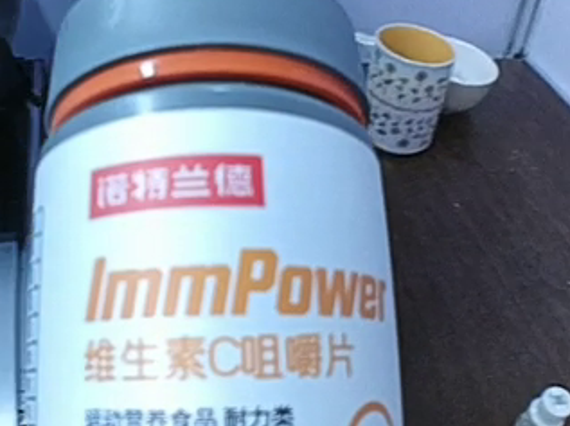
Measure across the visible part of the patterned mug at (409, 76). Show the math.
True size ≈ 13.8 cm
Edge pixels: (403, 24), (418, 151)
Size in the image = √((418 - 403)² + (151 - 24)²) = 128 px
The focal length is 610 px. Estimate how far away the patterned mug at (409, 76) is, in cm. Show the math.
Distance from the camera = focal length × true size / size in the image = 610 × 13.8 / 128 = 65.8 cm
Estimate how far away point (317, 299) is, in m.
0.07
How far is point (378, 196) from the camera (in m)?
0.08
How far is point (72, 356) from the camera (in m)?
0.07
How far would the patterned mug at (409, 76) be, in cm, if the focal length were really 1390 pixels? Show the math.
Distance from the camera = focal length × true size / size in the image = 1390 × 13.8 / 128 = 149.9 cm
